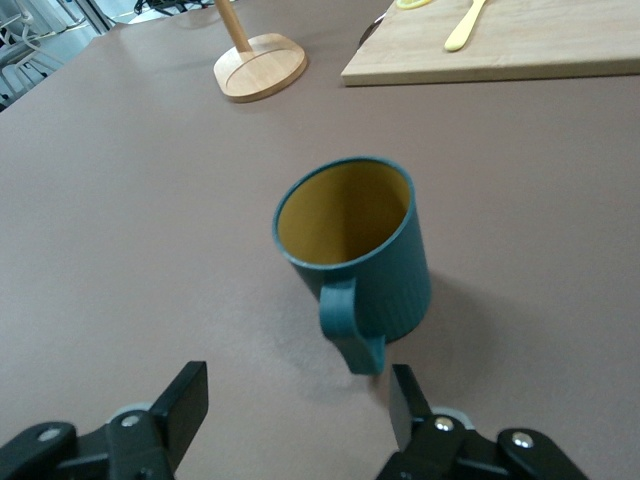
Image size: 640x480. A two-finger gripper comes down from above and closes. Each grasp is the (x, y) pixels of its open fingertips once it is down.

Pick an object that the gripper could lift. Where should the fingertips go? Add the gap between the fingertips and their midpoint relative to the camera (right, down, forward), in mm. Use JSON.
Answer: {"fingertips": [[281, 267], [430, 260]], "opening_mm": 90, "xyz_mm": [16, 11, 226]}

